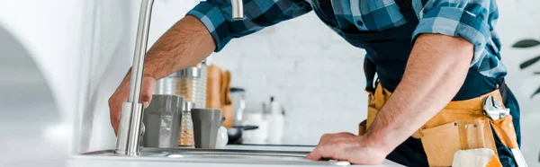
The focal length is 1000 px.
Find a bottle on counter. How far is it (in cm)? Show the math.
Position in the image: (274, 122)
Opposite edges: (273, 97), (275, 144)
Apparent size = sqrt((275 - 273)**2 + (144 - 97)**2) = 47 px
Real size ~ 18.0 cm
Depth = focal length * real size / apparent size = 1000 * 18.0 / 47 = 383.0 cm
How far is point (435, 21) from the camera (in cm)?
216.0
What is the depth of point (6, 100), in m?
1.786
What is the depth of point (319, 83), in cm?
400.7
